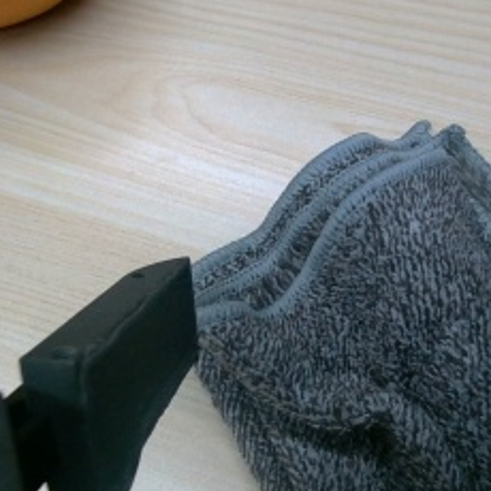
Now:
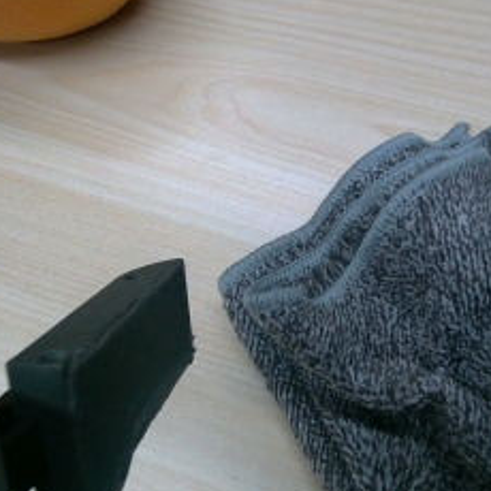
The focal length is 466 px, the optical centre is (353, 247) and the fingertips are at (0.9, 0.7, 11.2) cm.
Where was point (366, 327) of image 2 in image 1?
[316, 340]
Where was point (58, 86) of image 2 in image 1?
out of view
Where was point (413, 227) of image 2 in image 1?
[362, 235]
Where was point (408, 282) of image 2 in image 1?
[359, 293]
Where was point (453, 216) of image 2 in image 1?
[405, 223]
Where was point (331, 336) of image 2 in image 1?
[277, 351]
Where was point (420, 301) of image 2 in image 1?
[371, 312]
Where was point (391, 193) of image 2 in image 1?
[341, 198]
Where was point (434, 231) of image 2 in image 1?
[384, 239]
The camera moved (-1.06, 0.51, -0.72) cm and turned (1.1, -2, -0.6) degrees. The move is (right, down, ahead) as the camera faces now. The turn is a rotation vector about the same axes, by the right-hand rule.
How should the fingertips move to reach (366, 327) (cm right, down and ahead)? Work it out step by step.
Same point in image 1: (316, 340)
Lens distortion: small
Without the rotation = (316, 340) rotated by (-1.1, 2, 0.6) degrees = (331, 349)
Parallax in x = 331 − 366 = -35 px
Pixels from centre = 331 − 353 = -22 px
Depth = (focal length × move right − pixels from centre × move ahead) / parallax = (466 × (-1.06) − (-22) × (-0.72)) / (-35) = (-493.96 − 15.84) / (-35) = -509.8 / (-35) = 14.6 cm
Right of the camera = (x − centre x) × depth / focal length = (366 − 353) × 14.6 / 466 = 0.4 cm
Down from the camera = (y − centre y) × depth / focal length = (327 − 247) × 14.6 / 466 = 2.5 cm
From the fingertips = (right, down, depth) − fingertips = (0.4, 2.5, 14.6) − (0.9, 0.7, 11.2) = (-0.5, 1.8, 3.4) cm
Would the fingertips close on that exact spot? no
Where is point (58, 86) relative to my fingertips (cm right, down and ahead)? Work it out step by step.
Same point in image 1: out of view, so can't triangulate
Depth ≈ 21.9 cm
Right of the camera ≈ -14.0 cm
Down from the camera ≈ -7.7 cm
From the fingertips = (right, down, depth) − fingertips = (-14.0, -7.7, 21.9) − (0.9, 0.7, 11.2) = (-14.9, -8.4, 10.7) cm
Would the fingertips close on that exact spot? no
